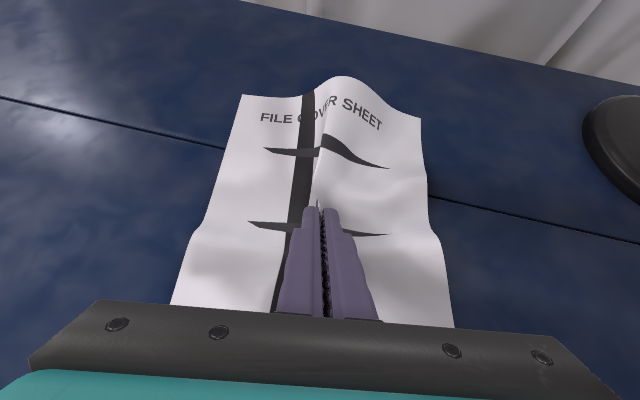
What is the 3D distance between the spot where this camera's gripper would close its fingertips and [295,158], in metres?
0.069

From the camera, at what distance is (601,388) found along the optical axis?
0.063 meters

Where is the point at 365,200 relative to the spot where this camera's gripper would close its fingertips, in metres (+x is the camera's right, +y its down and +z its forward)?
(0.038, -0.016, 0.014)

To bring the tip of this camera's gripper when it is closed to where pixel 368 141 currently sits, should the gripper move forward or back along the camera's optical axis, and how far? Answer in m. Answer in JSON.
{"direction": "forward", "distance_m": 0.045}

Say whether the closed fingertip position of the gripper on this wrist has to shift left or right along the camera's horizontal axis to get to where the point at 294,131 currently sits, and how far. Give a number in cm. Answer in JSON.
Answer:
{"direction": "left", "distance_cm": 2.4}

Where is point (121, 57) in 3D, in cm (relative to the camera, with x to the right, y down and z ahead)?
(-21.1, -15.2, 28.9)

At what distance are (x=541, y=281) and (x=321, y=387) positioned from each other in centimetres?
23.1

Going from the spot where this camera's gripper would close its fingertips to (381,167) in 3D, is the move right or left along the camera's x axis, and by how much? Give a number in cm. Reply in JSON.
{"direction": "right", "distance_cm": 5.7}

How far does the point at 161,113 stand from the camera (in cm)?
25.7

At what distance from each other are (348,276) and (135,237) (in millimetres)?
169

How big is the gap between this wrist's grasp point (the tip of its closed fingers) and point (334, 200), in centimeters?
2.6

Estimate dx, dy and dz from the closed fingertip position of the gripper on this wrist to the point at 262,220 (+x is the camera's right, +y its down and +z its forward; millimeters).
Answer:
(-45, -1, 6)

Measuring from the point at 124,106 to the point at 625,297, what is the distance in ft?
1.494

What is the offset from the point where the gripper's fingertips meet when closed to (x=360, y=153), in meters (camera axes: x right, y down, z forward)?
(0.038, -0.059, 0.041)

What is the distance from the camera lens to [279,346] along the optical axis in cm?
6.4

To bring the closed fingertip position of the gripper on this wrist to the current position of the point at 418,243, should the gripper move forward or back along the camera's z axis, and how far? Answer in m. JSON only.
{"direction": "back", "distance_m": 0.020}

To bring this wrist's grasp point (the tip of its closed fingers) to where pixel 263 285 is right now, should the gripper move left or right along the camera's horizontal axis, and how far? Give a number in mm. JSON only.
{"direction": "left", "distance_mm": 39}

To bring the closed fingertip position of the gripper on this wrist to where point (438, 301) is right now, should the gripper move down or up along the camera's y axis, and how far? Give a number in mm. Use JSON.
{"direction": "down", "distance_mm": 51}

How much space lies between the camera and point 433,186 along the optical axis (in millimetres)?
244

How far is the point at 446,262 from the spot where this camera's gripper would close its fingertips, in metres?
0.104
